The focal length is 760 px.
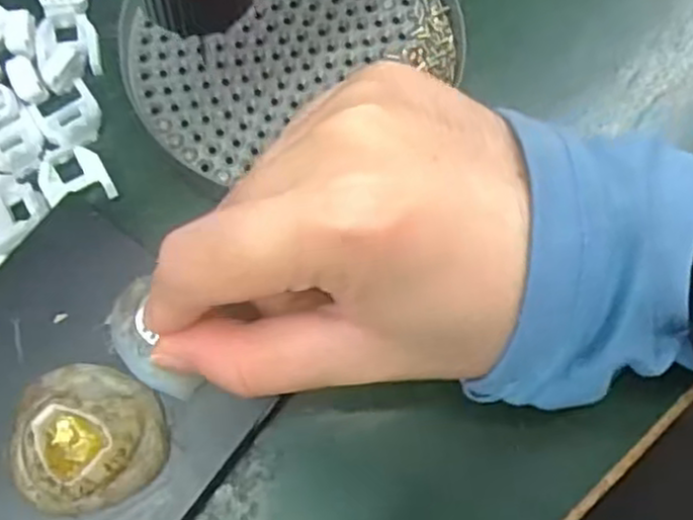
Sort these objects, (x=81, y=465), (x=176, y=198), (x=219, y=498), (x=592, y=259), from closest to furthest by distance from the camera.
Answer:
1. (x=592, y=259)
2. (x=81, y=465)
3. (x=219, y=498)
4. (x=176, y=198)

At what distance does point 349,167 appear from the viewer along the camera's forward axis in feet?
0.518

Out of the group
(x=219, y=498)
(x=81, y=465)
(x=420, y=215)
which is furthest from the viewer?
(x=219, y=498)

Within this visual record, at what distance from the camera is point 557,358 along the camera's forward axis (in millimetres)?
190

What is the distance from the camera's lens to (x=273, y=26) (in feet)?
0.871

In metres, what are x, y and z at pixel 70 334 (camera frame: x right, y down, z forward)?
(-0.082, 0.022, 0.224)

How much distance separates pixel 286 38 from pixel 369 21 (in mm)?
30

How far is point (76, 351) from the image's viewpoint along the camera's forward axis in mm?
223

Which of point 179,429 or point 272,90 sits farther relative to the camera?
point 272,90

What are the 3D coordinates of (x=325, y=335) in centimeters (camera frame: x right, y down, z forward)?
(-0.5, 1.9, 19.1)

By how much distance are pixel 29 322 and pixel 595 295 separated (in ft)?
0.528

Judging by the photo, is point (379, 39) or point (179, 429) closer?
point (179, 429)

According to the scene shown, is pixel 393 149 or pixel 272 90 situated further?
pixel 272 90

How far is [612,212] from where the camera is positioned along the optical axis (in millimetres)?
182

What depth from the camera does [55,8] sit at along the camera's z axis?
26.3 cm

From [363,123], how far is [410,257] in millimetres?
32

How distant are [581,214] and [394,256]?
0.051 meters

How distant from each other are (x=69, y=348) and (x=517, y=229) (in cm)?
13.4

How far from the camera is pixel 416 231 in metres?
0.160

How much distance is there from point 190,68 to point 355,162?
0.411ft

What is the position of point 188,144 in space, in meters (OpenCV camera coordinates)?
(-0.053, -0.039, 0.252)

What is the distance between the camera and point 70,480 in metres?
0.204

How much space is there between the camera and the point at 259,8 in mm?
266
